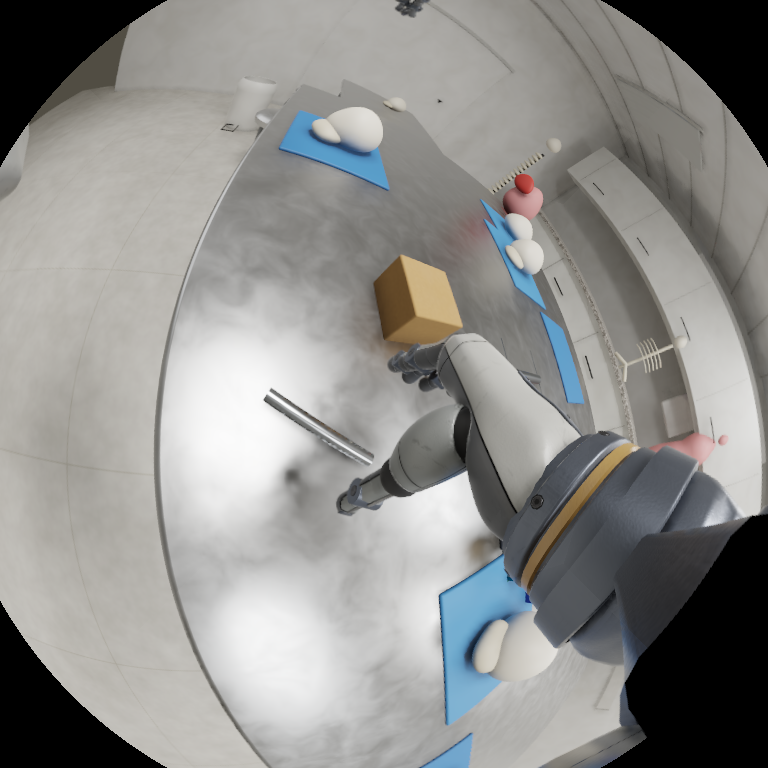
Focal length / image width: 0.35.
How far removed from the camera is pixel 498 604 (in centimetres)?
32.2

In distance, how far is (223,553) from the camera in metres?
0.17

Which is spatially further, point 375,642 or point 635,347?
point 635,347

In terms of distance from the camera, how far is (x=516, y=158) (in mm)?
2830

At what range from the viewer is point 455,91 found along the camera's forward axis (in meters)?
1.82

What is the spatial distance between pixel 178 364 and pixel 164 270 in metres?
1.22

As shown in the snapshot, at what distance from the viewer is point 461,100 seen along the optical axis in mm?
1953

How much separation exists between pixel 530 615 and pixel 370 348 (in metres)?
0.53

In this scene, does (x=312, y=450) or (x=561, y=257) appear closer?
(x=312, y=450)

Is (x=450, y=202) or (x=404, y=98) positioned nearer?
(x=450, y=202)

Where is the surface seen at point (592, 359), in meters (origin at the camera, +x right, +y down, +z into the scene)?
(2.397, -0.282, 2.393)

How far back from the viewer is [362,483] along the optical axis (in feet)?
0.46

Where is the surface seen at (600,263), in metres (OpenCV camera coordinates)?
(3.517, -1.958, 2.990)

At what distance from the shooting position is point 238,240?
0.896 ft

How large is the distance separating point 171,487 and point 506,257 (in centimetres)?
107.7

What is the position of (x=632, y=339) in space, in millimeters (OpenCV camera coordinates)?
(3634, -651, 2643)

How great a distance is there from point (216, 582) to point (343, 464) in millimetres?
183

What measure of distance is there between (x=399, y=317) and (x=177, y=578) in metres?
0.38

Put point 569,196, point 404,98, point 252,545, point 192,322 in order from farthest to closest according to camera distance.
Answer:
point 569,196, point 404,98, point 192,322, point 252,545

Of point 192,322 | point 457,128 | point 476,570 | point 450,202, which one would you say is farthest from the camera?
point 457,128

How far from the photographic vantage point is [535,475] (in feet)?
0.21

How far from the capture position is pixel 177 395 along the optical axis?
195 mm

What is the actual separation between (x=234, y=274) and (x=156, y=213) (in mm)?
1521
